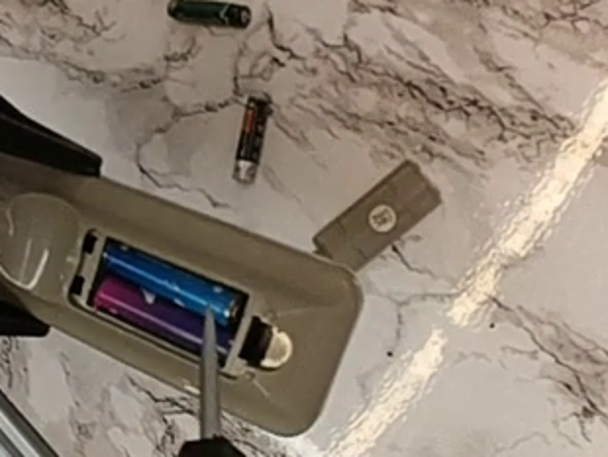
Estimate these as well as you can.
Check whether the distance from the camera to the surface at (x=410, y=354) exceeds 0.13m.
Yes.
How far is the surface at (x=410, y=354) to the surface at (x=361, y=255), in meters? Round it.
0.05
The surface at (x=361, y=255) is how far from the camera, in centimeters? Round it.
29
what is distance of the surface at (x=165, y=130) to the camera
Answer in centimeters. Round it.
33
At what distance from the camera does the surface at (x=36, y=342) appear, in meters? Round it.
0.34
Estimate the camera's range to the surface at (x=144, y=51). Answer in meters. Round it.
0.33
